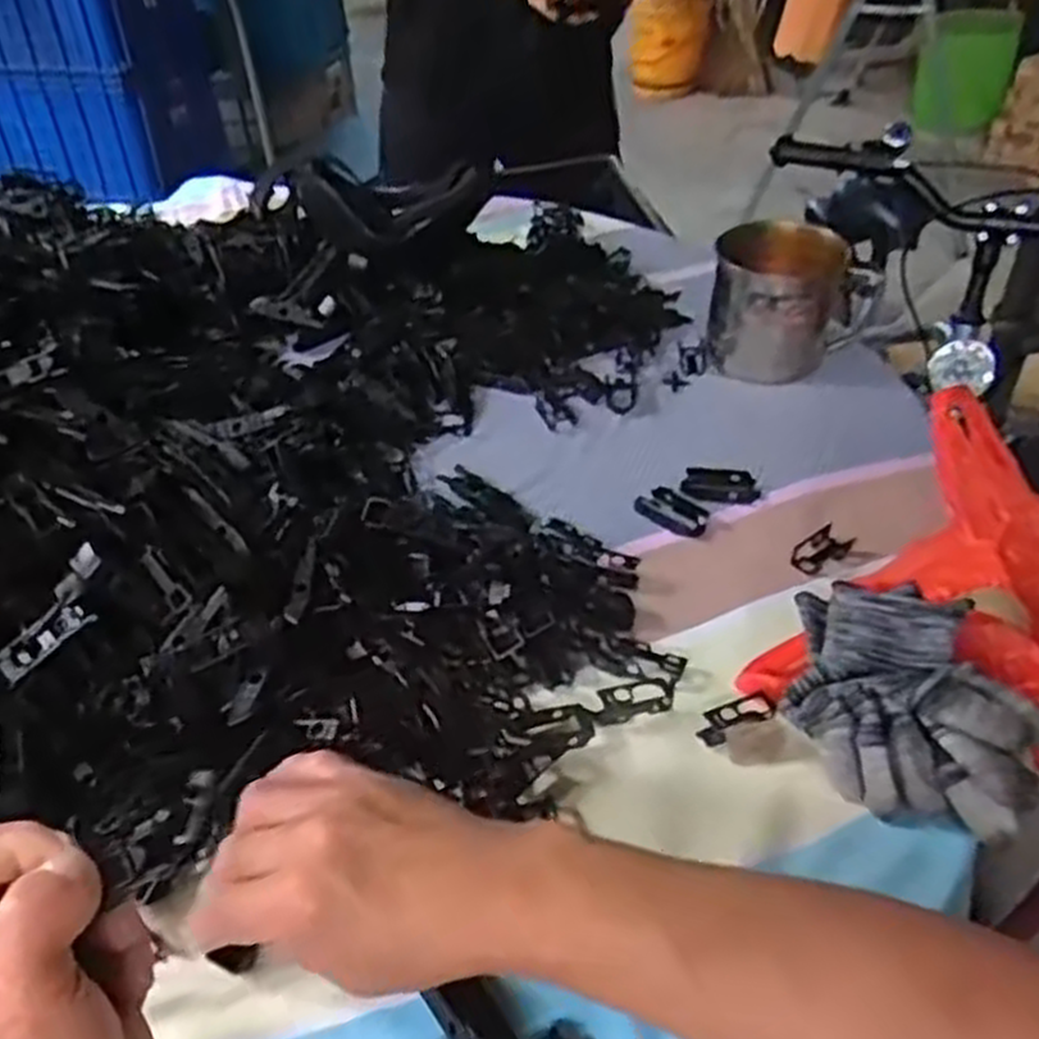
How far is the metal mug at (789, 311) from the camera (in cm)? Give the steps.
Endpoints: (780, 220), (780, 384)
Physical size ≈ 12.5 cm
Size in pixels = 384 - 220 = 164 px
Focal length ≈ 970 px
Distance from the camera = focal length · physical size / size in pixels = 970 · 12.5 / 164 = 73.9 cm
